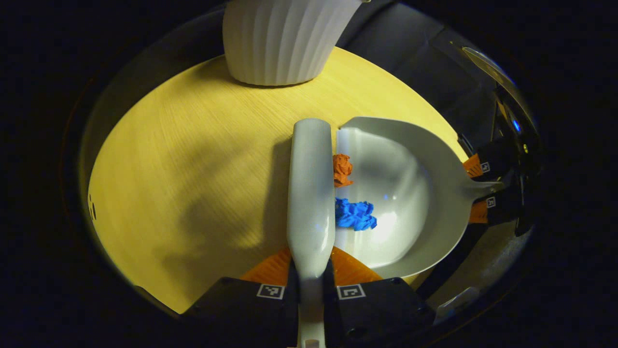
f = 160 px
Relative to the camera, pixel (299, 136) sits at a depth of 14.2 centimeters.
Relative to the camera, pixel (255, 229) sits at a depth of 16.2 centimeters.
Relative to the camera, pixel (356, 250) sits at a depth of 16.8 centimeters.
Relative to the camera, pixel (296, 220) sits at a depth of 11.5 centimeters.
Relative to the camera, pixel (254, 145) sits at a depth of 19.5 centimeters.
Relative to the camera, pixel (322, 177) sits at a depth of 12.9 centimeters.
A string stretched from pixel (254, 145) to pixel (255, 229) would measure 12.3 centimeters.
